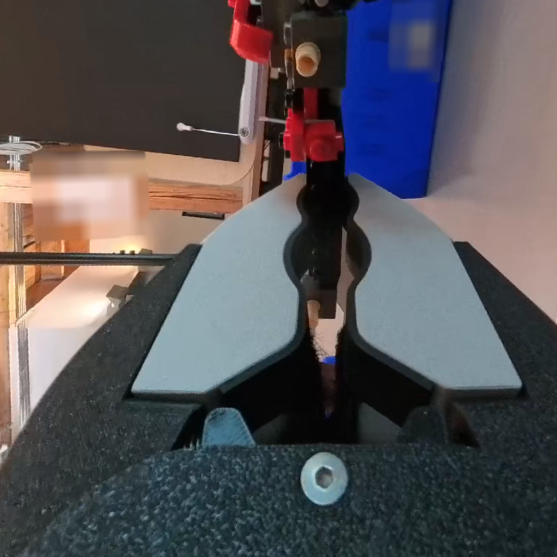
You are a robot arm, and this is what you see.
[request] distance camera the point at (443,306)
(Unit: inches) Number only.
[reply] 3.0
[request] distance camera the point at (350,162)
(Unit: inches) Number only.
[reply] 12.3
[request] distance camera the point at (56,52)
(Unit: inches) Number only.
[reply] 20.2
[request] distance camera the point at (507,173)
(Unit: inches) Number only.
[reply] 9.2
[request] distance camera the point at (138,516)
(Unit: inches) Number only.
[reply] 2.2
[request] distance camera the point at (309,417)
(Unit: inches) Number only.
[reply] 3.7
[request] Depth reading at the point at (430,494)? (Unit: inches) Number only.
[reply] 2.1
